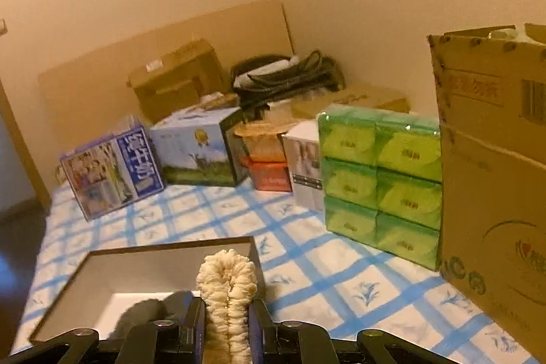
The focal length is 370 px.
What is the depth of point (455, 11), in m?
0.80
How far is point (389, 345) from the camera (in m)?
0.09
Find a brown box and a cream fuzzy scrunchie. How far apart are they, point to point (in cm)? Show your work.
Brown box: pixel (173, 83), depth ≈ 159.3 cm
Cream fuzzy scrunchie: pixel (225, 279), depth ≈ 14.9 cm
Gap across the image ≈ 68.3 cm
Depth gap = 159.3 − 14.9 = 144.4 cm
Distance = √(gap across the image² + depth gap²) = √(68.3² + 144.4²) = 159.7 cm
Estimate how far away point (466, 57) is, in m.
0.34
